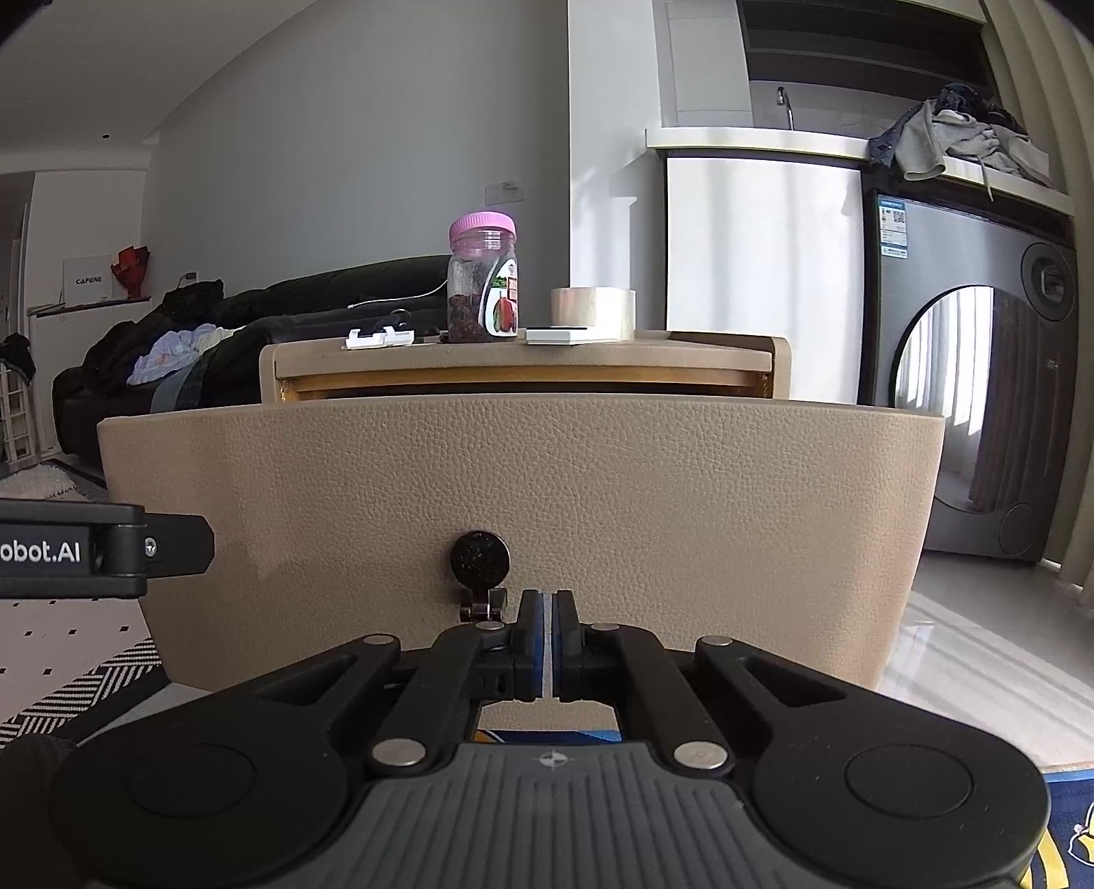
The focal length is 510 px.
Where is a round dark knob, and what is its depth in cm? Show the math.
Pixel: (480, 554)
Opposite edges: (450, 560), (509, 560)
Span in pixels = 509 − 450 = 59 px
Real span ≈ 2.2 cm
Depth = focal length × real span / span in pixels = 510 × 2.2 / 59 = 19.0 cm
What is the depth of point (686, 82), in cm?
115.3
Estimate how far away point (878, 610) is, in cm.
17.3
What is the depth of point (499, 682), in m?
0.091
